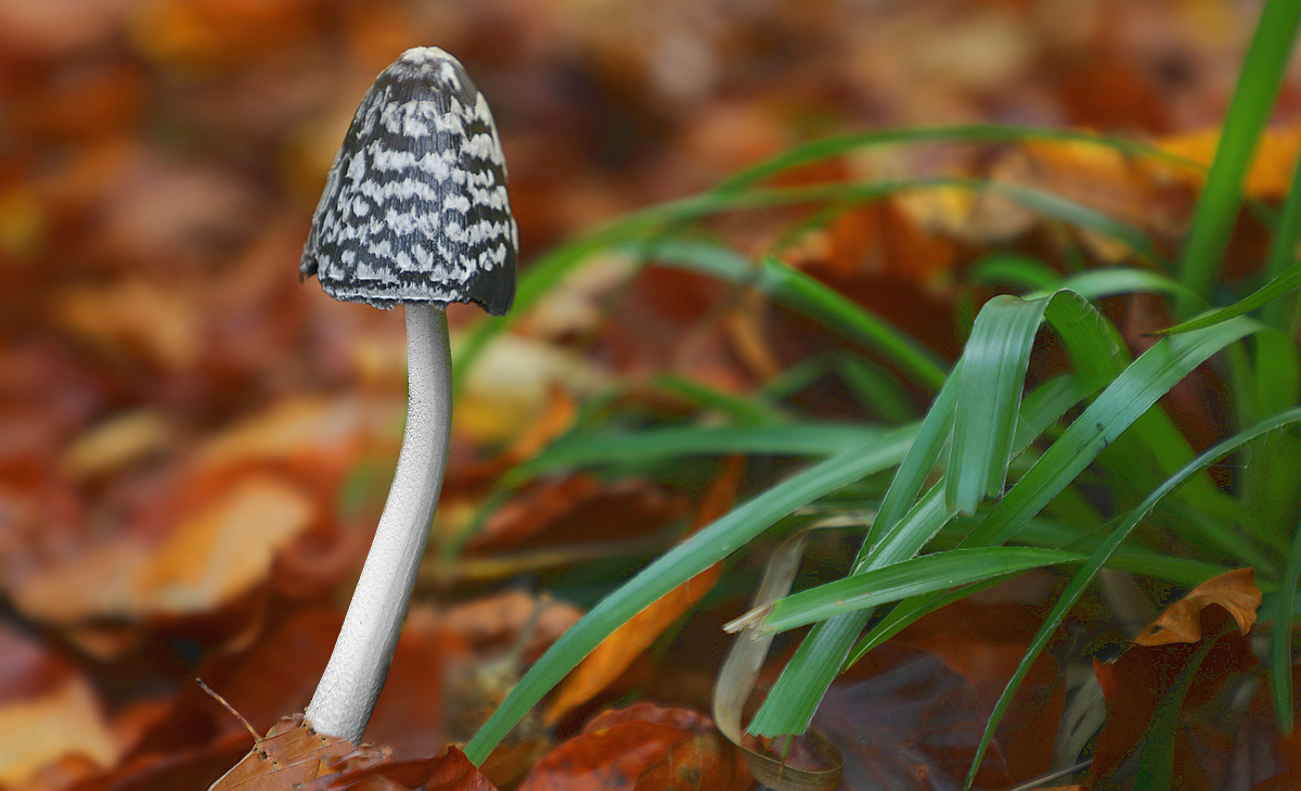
viewer distance to the mushroom located at <414, 260> ... 8.9 in
viewer distance to the white mushroom stem located at <391, 537> ... 9.9 in
viewer distance to the orange leaf located at <649, 615> ... 10.7 in
viewer distance to the grass blade arching over leaves located at <681, 573> ... 9.9 in
viewer distance to the surface at <454, 217> ... 9.0 in
viewer distance to the surface at <208, 590> ... 15.1 in
